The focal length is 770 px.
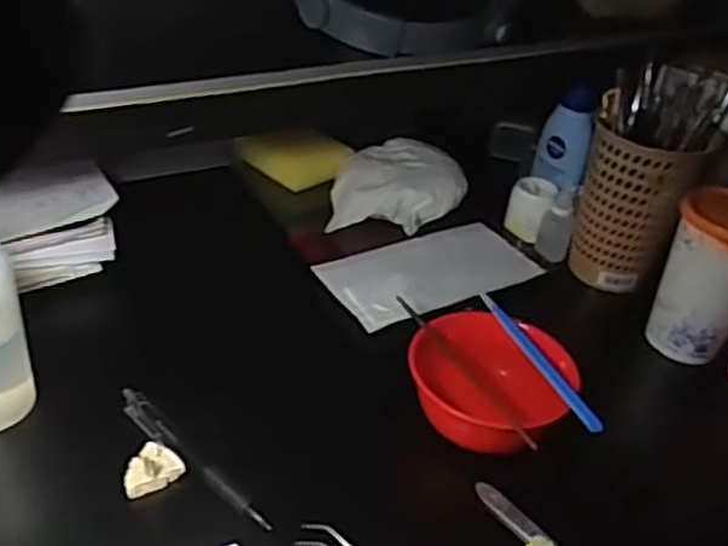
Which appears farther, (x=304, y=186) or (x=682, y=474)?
(x=304, y=186)

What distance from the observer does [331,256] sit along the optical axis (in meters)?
0.694

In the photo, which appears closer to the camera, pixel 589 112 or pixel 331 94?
pixel 589 112

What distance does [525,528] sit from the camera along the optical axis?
46.7 centimetres

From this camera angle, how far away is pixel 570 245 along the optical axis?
2.338 feet

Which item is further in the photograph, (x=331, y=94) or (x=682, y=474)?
(x=331, y=94)

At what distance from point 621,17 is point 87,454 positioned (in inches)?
24.02

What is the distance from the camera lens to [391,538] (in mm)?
580

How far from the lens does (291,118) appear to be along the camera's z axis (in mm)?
795

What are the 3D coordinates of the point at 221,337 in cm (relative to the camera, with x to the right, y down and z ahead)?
(-13.2, 6.0, 70.6)

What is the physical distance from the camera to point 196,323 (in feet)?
2.374

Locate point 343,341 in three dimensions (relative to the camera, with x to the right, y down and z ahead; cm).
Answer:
(-1.7, 5.6, 62.5)

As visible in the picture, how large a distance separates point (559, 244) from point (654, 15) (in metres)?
0.233

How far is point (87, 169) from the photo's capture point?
2.185 feet

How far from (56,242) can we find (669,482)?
0.567 metres

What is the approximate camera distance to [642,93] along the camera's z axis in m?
0.669

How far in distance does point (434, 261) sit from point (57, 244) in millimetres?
318

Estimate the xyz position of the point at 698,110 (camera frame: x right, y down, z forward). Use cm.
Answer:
(28.2, -13.7, 65.5)

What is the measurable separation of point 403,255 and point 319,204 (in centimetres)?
10.5

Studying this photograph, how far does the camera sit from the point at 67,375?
593 mm

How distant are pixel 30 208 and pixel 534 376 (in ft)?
1.392

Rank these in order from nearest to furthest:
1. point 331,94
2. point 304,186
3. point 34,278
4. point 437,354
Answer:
point 437,354 → point 34,278 → point 304,186 → point 331,94

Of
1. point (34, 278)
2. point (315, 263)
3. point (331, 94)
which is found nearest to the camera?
point (34, 278)
